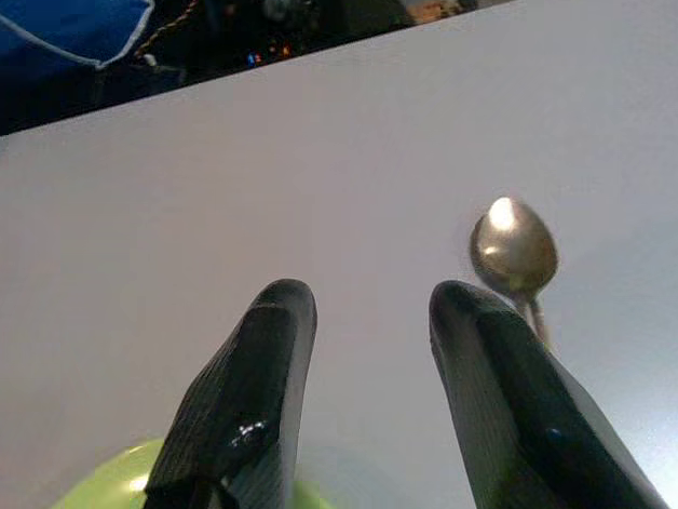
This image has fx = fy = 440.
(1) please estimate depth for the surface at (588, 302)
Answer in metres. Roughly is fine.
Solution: 0.23 metres, roughly.
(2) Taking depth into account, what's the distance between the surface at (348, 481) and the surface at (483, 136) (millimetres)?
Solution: 264 millimetres
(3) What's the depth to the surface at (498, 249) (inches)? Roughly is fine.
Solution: Close to 10 inches.
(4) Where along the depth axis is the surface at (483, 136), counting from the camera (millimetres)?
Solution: 342 millimetres.
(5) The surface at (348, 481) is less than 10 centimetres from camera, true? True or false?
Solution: false
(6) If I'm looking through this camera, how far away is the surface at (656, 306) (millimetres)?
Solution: I'd estimate 226 millimetres.
